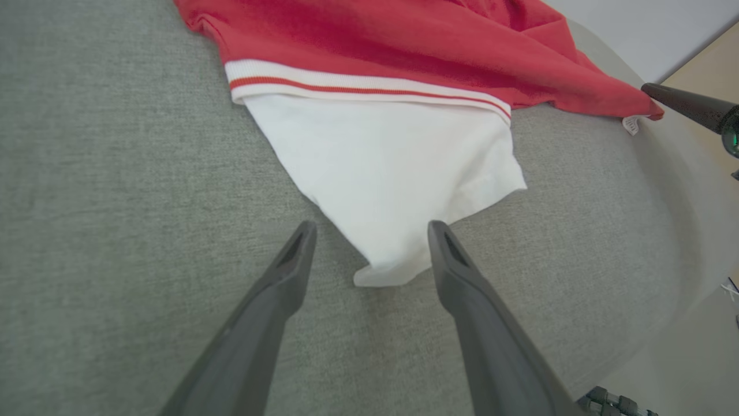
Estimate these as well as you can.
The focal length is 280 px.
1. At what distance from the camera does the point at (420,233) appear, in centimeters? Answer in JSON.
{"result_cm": 11.7}
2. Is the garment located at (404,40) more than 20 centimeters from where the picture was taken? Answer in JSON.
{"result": false}
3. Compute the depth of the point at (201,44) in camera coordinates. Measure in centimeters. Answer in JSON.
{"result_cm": 12.9}
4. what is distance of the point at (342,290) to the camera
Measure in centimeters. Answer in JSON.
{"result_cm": 10.9}
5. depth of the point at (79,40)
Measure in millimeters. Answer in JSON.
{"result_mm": 110}
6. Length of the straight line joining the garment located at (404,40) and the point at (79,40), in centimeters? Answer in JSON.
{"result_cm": 14.6}
